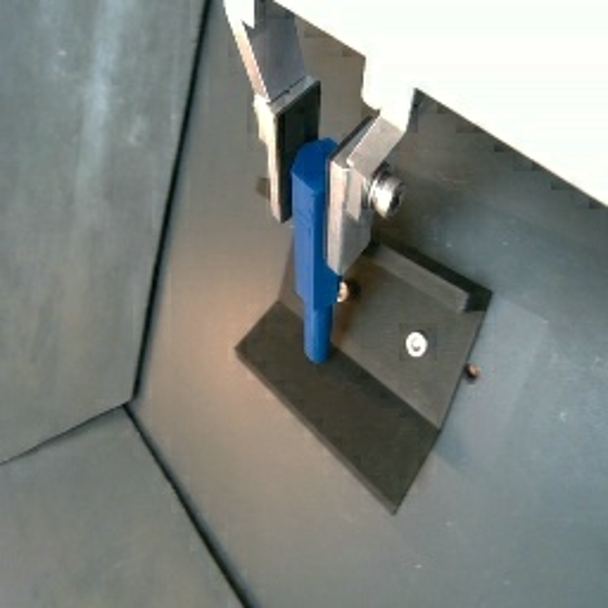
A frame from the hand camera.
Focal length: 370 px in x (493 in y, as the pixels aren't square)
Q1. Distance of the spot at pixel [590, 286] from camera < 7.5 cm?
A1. no

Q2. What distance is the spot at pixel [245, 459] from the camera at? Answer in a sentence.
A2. The camera sees the spot at pixel [245, 459] at a depth of 28.7 cm.

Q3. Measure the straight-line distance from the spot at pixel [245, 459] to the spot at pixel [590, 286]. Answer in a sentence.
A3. Between the spot at pixel [245, 459] and the spot at pixel [590, 286], the distance is 23.2 cm.

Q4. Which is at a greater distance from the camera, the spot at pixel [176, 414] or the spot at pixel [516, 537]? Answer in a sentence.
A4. Of the spot at pixel [176, 414] and the spot at pixel [516, 537], the one with the larger depth is the spot at pixel [176, 414].

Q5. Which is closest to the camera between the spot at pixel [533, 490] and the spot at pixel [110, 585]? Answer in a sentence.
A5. Looking at the spot at pixel [533, 490] and the spot at pixel [110, 585], what sits nearer the lens is the spot at pixel [533, 490].

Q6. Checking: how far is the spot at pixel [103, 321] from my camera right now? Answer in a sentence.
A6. The spot at pixel [103, 321] is at a depth of 35.7 cm.

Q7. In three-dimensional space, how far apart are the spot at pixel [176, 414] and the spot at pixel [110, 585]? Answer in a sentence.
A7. The distance from the spot at pixel [176, 414] to the spot at pixel [110, 585] is 11.5 cm.

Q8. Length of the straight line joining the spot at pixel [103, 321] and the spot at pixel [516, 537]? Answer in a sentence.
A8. The direct distance between the spot at pixel [103, 321] and the spot at pixel [516, 537] works out to 35.1 cm.

